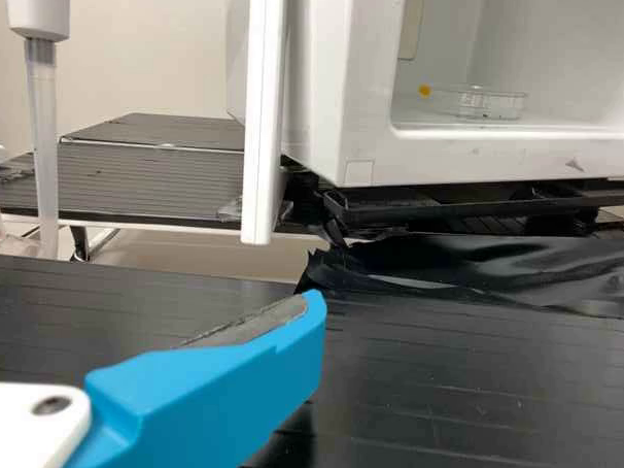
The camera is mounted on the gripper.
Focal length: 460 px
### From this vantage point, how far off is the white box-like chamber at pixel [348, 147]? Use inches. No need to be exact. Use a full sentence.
The distance between the lens and the white box-like chamber at pixel [348, 147] is 11in.

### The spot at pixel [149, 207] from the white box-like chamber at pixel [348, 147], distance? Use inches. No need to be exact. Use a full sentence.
The actual distance between the spot at pixel [149, 207] and the white box-like chamber at pixel [348, 147] is close to 7in.

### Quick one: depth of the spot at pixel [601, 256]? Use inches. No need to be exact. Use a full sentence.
The picture puts the spot at pixel [601, 256] at a depth of 14in.

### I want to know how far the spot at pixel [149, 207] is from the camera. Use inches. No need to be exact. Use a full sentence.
In camera coordinates, the spot at pixel [149, 207] has a depth of 14in.

